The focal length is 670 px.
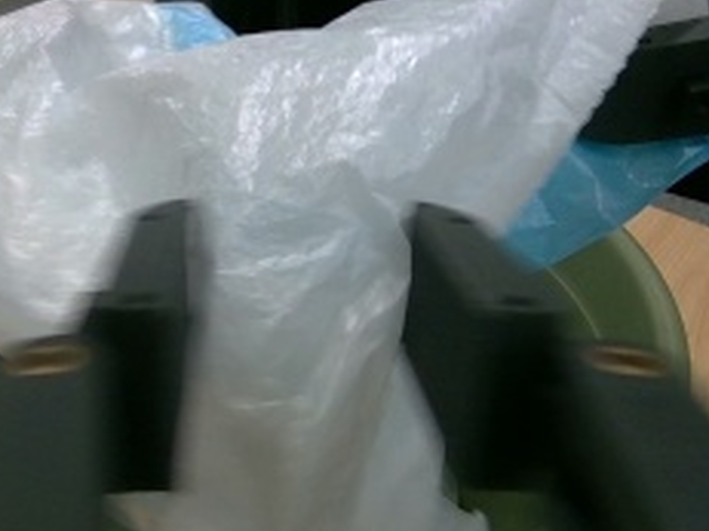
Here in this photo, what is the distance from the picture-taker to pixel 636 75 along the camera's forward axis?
14.8cm

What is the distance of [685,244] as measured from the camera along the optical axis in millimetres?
565

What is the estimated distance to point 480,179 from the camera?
0.12 meters

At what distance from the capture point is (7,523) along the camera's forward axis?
0.169 ft

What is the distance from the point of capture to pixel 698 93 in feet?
0.47

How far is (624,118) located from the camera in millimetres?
152

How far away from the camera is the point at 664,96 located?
0.486 ft

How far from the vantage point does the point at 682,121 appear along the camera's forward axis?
0.15 meters

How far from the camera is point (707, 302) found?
0.51 m
